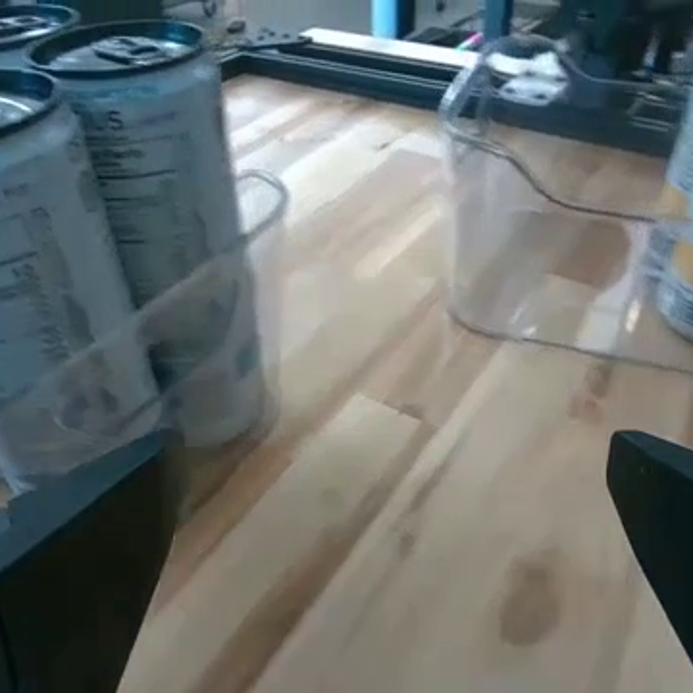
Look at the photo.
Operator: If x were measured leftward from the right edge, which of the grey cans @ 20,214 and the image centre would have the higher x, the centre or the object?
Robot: the object
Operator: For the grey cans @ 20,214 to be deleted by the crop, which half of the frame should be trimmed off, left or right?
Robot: left
